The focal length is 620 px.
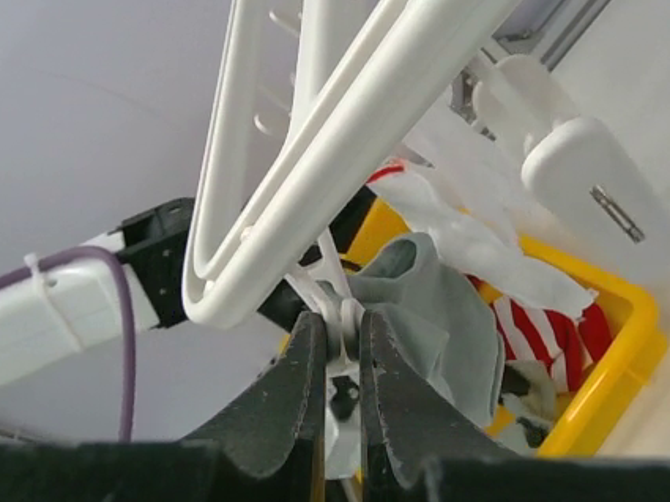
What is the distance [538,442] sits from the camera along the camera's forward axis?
17.50 inches

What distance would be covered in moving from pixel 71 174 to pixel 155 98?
0.387 feet

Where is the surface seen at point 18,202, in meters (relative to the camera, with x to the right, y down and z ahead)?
(-0.326, -0.050, 0.648)

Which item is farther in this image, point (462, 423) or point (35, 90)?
point (35, 90)

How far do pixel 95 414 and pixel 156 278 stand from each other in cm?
50.7

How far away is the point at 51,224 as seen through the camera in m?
0.67

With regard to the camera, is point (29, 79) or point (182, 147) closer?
point (29, 79)

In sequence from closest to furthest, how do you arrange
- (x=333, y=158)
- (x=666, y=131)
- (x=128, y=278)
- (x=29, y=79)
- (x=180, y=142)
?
1. (x=333, y=158)
2. (x=128, y=278)
3. (x=666, y=131)
4. (x=29, y=79)
5. (x=180, y=142)

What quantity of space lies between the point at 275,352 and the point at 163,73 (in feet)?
1.29

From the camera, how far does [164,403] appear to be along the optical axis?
0.83 m

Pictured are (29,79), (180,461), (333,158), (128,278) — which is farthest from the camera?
(29,79)

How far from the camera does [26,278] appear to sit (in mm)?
379

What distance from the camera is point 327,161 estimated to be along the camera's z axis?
133mm

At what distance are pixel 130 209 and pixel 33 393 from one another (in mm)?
273

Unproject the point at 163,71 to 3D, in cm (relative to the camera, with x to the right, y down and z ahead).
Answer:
(-17.4, -18.2, 63.0)

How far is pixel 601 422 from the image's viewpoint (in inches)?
16.44

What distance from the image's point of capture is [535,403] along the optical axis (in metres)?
0.44

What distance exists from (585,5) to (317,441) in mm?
719

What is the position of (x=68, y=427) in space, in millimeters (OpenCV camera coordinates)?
(-337, 222, 798)

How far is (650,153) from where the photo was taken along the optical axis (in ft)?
1.71

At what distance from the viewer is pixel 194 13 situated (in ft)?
2.00

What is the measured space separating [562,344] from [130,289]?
0.32 metres

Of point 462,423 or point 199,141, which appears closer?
point 462,423
